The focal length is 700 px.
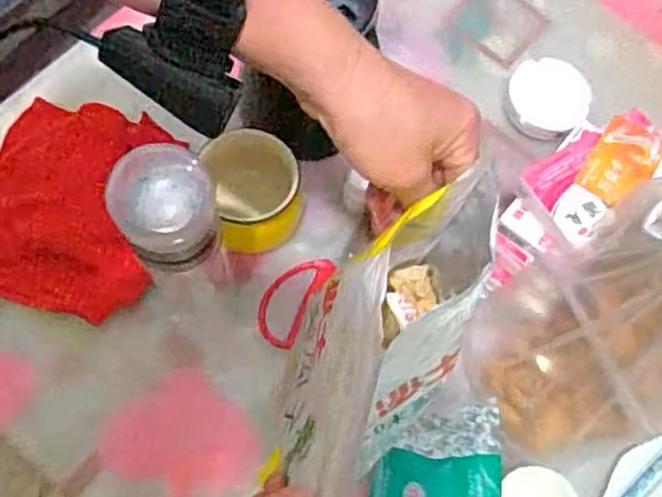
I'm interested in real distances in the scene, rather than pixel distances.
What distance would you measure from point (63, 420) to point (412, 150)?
16.54 inches

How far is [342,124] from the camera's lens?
345 millimetres

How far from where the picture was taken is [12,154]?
67.3 cm

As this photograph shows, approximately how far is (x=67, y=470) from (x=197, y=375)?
5.15 inches

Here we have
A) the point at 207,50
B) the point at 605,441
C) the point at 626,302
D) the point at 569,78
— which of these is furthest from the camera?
the point at 569,78

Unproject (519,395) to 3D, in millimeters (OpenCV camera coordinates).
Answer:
(158, 123, 587)

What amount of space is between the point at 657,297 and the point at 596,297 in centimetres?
4.2

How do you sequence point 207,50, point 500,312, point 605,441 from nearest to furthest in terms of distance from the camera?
point 207,50 < point 605,441 < point 500,312

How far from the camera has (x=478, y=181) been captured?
366mm

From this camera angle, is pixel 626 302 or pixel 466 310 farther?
pixel 626 302

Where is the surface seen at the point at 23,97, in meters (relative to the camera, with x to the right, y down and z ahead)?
(-0.299, -0.147, 0.693)

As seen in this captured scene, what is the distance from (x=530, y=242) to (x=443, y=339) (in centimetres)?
27.5

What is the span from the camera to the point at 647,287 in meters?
0.48

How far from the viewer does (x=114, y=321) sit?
63.4 cm

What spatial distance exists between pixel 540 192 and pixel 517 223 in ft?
0.12

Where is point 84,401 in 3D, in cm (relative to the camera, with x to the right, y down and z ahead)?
(-21.4, 13.3, 61.3)

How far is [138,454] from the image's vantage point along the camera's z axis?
59.9 centimetres

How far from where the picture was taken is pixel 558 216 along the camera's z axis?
579mm

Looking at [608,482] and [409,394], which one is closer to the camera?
[409,394]

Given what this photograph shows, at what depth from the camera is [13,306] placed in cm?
62.9

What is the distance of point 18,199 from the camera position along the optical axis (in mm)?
650

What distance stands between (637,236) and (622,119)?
168 mm
